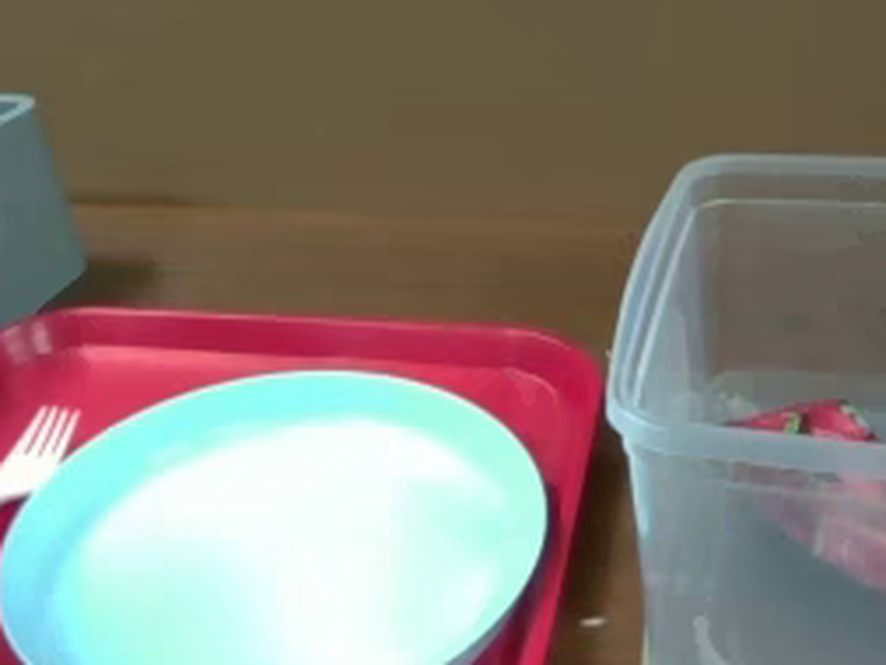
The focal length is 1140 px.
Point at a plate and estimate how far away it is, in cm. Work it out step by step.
Position in the image: (274, 547)
Opposite edges: (22, 509), (529, 574)
Apparent size = √((529 − 22)² + (574 − 509)²) = 511 px
Real size ≈ 17.9 cm
Depth = focal length × real size / apparent size = 1140 × 17.9 / 511 = 39.9 cm
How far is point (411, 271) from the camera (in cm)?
59.5
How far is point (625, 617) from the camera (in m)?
0.355
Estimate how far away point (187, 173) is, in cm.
70.8
